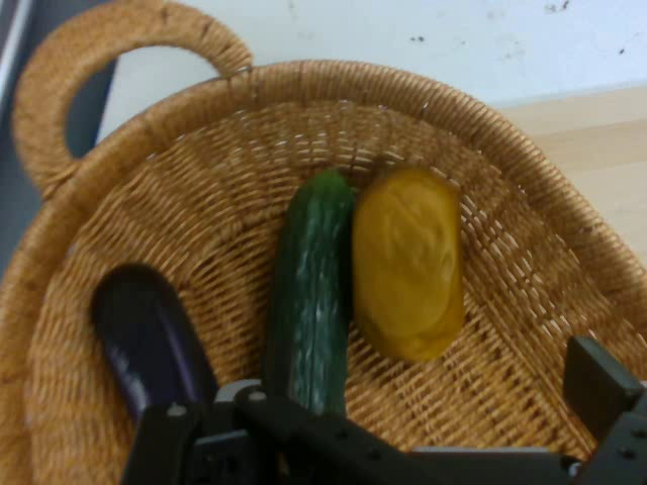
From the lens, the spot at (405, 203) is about 11 inches away.
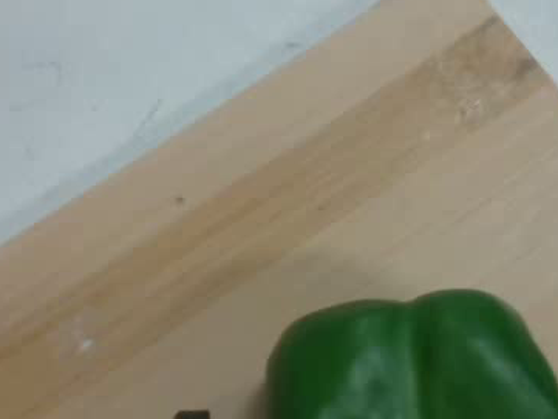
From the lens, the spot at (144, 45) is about 11 inches away.
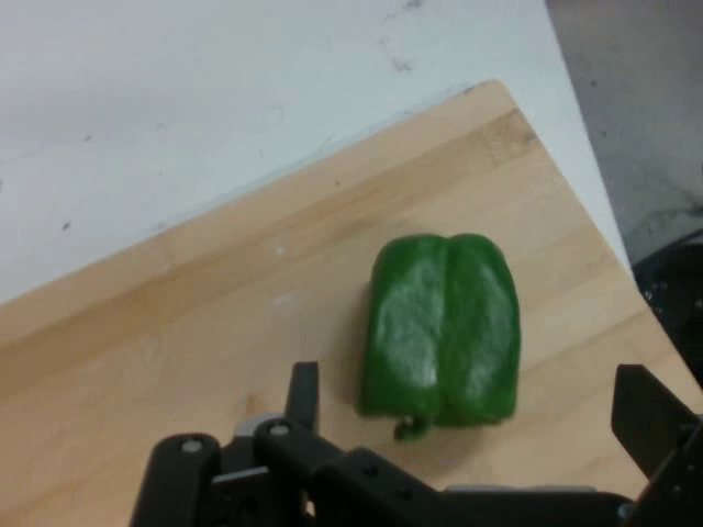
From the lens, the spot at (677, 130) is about 42 inches away.
